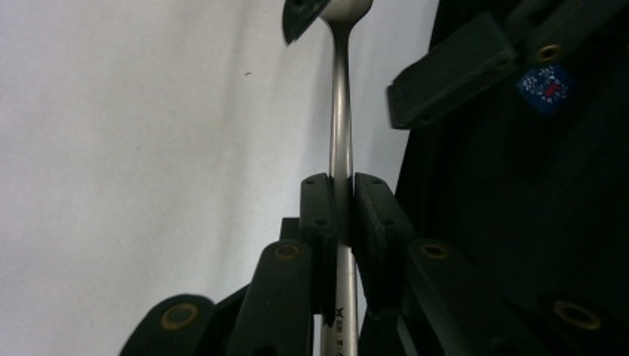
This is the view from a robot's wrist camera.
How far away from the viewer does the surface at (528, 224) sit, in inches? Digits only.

8.4

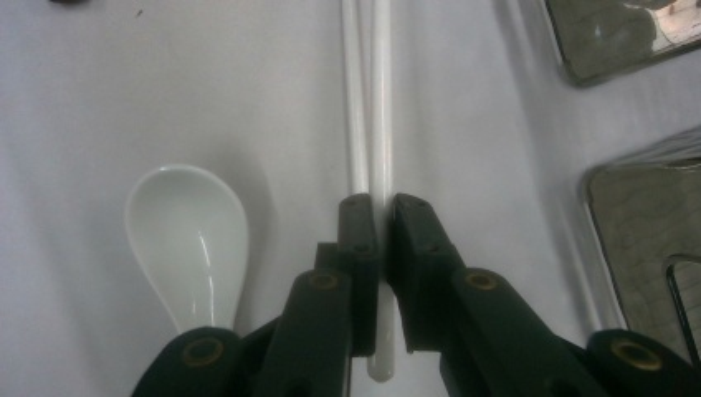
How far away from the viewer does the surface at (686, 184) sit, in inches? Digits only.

4.7

